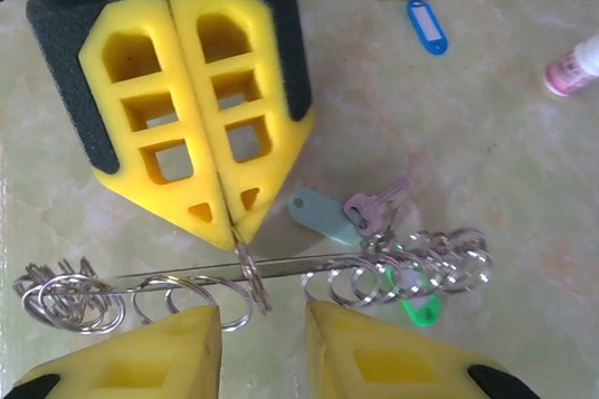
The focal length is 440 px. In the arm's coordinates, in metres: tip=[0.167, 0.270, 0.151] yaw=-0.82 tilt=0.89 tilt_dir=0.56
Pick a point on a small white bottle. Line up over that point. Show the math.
Small white bottle: pixel (586, 63)
Where the gripper would land: (200, 344)
Error right in the image ≈ 0.261 m
Error up in the image ≈ 0.176 m
Image right, in the arm's axes = (cos(yaw), sin(yaw)) = (cos(-0.82), sin(-0.82)) = (0.682, -0.731)
Image up, in the arm's axes = (-sin(yaw), cos(yaw)) = (0.731, 0.682)
Move = error right × image right + error up × image up = 0.261 × (0.682, -0.731) + 0.176 × (0.731, 0.682) = (0.307, -0.071) m
New position = tip + move = (0.167, 0.270) + (0.307, -0.071) = (0.474, 0.199) m
Distance to move = √(0.307² + (-0.071)²) = 0.315 m
Lined up to begin with (within 0.02 m)? 0.315 ≥ 0.02, so no
